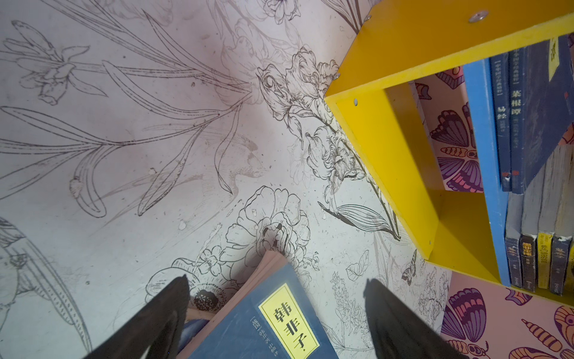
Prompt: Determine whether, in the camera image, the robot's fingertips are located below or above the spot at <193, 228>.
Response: below

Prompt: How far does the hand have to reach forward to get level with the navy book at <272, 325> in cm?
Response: 4.5 cm

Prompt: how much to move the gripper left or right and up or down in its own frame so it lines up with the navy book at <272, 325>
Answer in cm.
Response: left: 0.2 cm, down: 10.9 cm

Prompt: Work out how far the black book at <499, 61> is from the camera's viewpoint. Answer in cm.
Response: 16.2 cm

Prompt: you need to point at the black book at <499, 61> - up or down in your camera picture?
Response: up

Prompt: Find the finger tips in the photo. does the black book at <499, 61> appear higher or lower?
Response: higher

